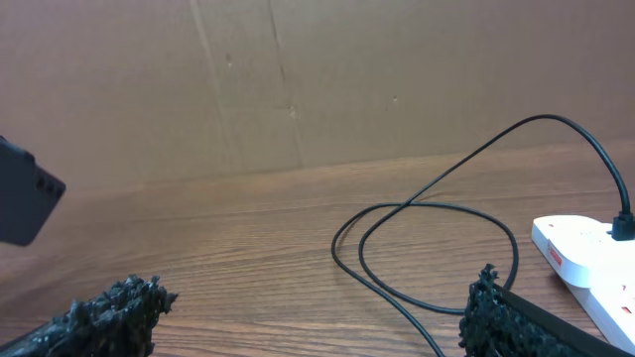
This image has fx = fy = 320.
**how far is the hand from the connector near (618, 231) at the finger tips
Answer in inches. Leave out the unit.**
11.4

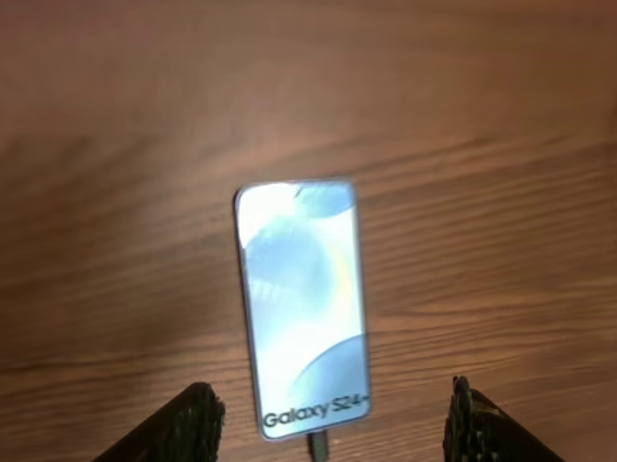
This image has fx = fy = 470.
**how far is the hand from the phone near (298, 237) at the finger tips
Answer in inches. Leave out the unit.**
7.7

